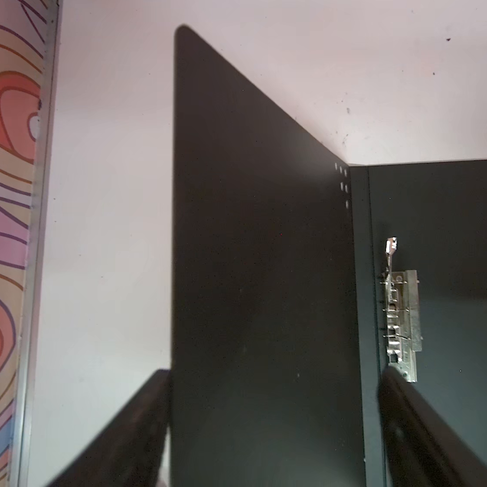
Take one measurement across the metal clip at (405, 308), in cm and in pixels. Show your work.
Actual span ≈ 3.1 cm
Endpoints: (384, 310), (418, 308)
Span in the image = √((418 − 384)² + (310 − 308)²) = 34 px
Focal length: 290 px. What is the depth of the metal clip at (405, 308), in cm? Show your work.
Depth = focal length × actual span / span in the image = 290 × 3.1 / 34 = 26.4 cm
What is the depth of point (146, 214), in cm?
31.9
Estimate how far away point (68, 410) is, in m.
0.308
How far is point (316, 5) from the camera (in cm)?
32.2
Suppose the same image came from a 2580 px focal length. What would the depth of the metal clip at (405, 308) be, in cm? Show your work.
Depth = focal length × actual span / span in the image = 2580 × 3.1 / 34 = 235.2 cm
